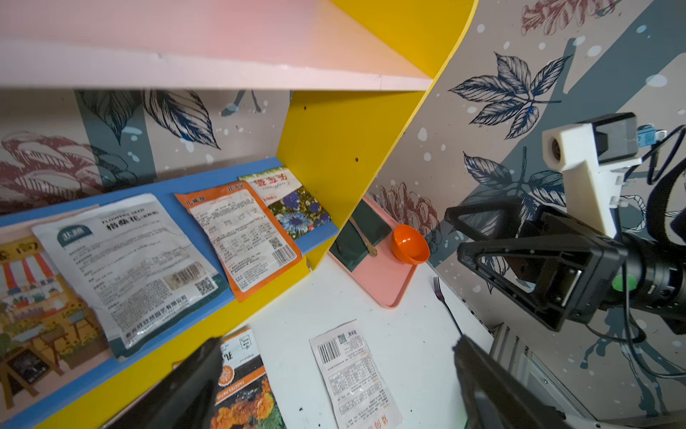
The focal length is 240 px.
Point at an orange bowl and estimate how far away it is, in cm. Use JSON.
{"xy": [408, 245], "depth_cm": 66.8}
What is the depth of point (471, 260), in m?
0.20
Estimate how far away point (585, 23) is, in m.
0.44
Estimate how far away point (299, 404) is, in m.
0.37
